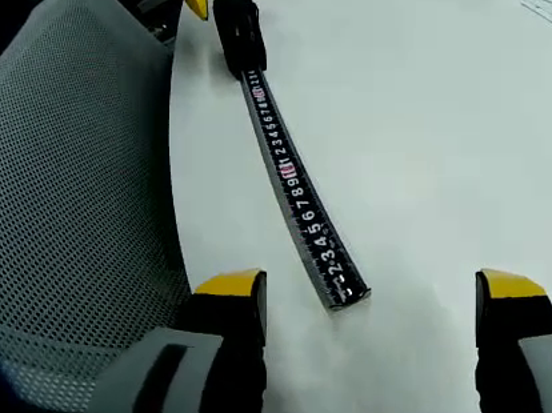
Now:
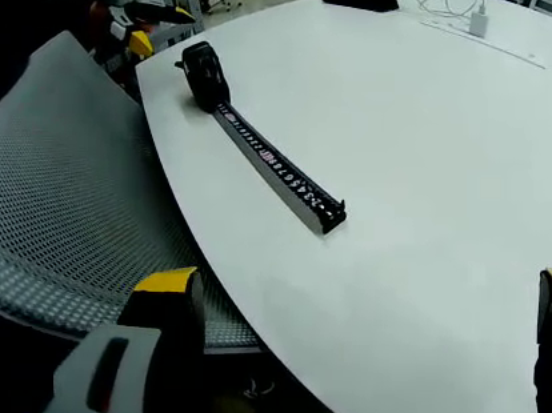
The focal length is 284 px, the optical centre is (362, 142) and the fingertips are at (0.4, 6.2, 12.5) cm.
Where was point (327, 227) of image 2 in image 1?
[340, 304]
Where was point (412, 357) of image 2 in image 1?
out of view
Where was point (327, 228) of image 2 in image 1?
[340, 305]
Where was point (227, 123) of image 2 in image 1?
[252, 102]
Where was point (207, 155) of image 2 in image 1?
[220, 141]
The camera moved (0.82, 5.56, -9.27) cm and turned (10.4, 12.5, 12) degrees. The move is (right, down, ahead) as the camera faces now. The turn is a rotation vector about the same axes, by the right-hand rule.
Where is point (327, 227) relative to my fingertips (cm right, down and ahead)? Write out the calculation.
Same point in image 1: (340, 304)
Lens distortion: too large to triangulate
Estimated depth ≈ 21.5 cm
Right of the camera ≈ -2.8 cm
Down from the camera ≈ 6.7 cm
From the fingertips = (right, down, depth) - fingertips = (-2.8, 6.7, 21.5) - (0.4, 6.2, 12.5) = (-3.2, 0.5, 9.0) cm
Would closing now pinch that exact spot? no
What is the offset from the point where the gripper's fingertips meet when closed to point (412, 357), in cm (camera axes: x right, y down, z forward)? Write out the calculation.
Same point in image 1: out of view, so can't triangulate
Estimated depth ≈ 14.3 cm
Right of the camera ≈ 3.3 cm
Down from the camera ≈ 14.0 cm
From the fingertips = (right, down, depth) - fingertips = (3.3, 14.0, 14.3) - (0.4, 6.2, 12.5) = (2.9, 7.8, 1.8) cm
Would closing now pinch that exact spot? no
